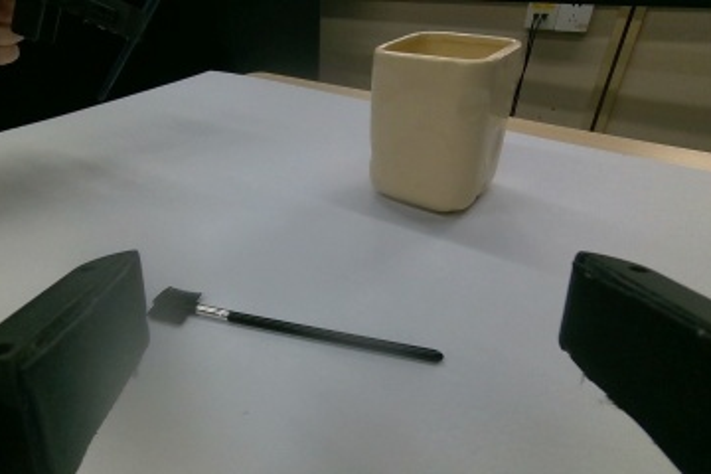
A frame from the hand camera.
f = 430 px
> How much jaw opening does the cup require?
Just about 9.4 cm.
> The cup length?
I'd put the cup at 13.6 cm.
